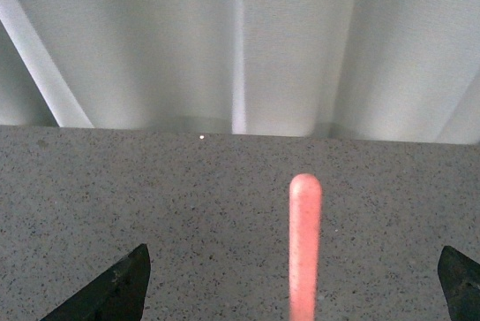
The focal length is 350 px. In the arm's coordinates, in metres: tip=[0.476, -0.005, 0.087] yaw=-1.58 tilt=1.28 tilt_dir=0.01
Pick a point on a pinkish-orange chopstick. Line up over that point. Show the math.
Pinkish-orange chopstick: pixel (304, 276)
Where the gripper would land: (285, 253)
Offset right in the image ≈ 0.004 m
Offset up in the image ≈ -0.009 m
Image right, in the arm's axes = (cos(yaw), sin(yaw)) = (cos(-1.58), sin(-1.58)) = (-0.009, -1.000)
Image up, in the arm's axes = (-sin(yaw), cos(yaw)) = (1.000, -0.009)
Move = offset right × image right + offset up × image up = 0.004 × (-0.009, -1.000) + (-0.009) × (1.000, -0.009) = (-0.009, -0.004) m
New position = tip + move = (0.476, -0.005) + (-0.009, -0.004) = (0.467, -0.009) m
Distance to move = √((-0.009)² + (-0.004)²) = 0.010 m
Lined up to begin with (within 0.02 m)? 0.010 < 0.02, so yes
